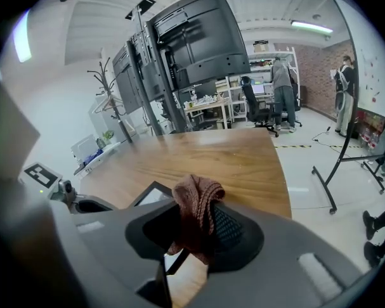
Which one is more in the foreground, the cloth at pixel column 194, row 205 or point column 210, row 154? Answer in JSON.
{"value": "cloth at pixel column 194, row 205"}

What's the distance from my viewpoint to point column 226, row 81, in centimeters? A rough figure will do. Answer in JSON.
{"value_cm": 231}

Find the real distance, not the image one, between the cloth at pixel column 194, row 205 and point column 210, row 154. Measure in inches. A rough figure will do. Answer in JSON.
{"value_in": 8}

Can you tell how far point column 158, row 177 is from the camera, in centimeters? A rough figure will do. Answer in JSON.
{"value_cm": 25}

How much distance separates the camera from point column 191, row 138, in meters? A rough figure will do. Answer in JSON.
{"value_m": 0.44}

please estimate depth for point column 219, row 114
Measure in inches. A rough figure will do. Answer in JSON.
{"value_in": 124}

